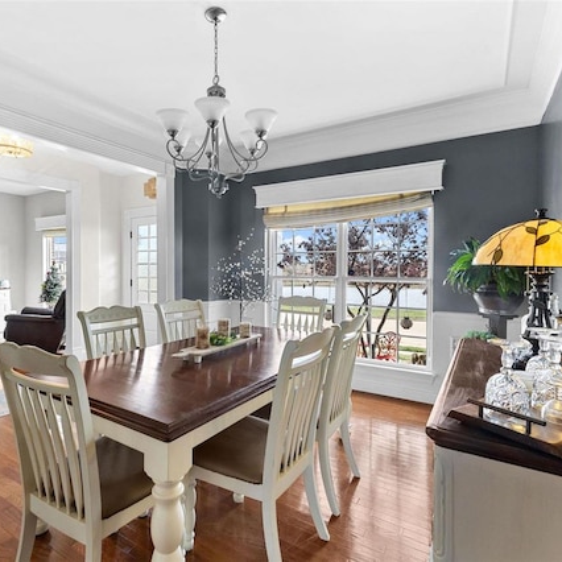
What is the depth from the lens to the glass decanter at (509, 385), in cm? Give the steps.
Opposite edges: (510, 345), (506, 424)
True size parallel to the image plane ≈ 19.9 cm
Apparent size = √((510 − 506)² + (424 − 345)²) = 79 px
Focal length ≈ 400 px
Depth = focal length × true size / apparent size = 400 × 19.9 / 79 = 100.8 cm
